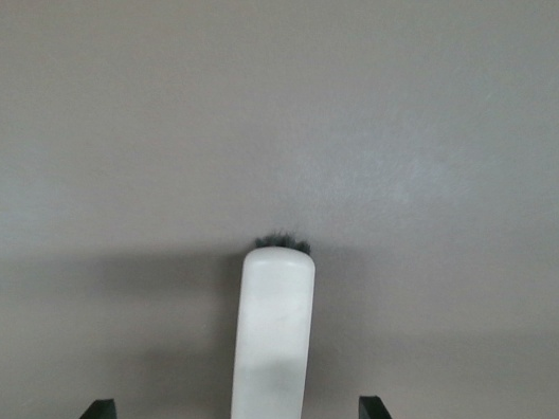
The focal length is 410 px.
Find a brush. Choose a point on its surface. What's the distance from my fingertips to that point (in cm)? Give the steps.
Where the fingertips would meet: at (238, 404), depth ≈ 16.4 cm
Brush: at (277, 277), depth ≈ 21.1 cm
Forward = object depth - fingertip depth = 21.1 - 16.4 = 4.7 cm
Right of the fingertips ≈ 1.7 cm
Down from the fingertips ≈ -4.8 cm
Total distance = √(forward² + right² + down²) = √(4.7² + 1.7² + (-4.8)²) = 6.9 cm
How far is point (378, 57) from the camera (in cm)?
25.1
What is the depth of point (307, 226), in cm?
26.2
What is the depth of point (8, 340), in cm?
28.0
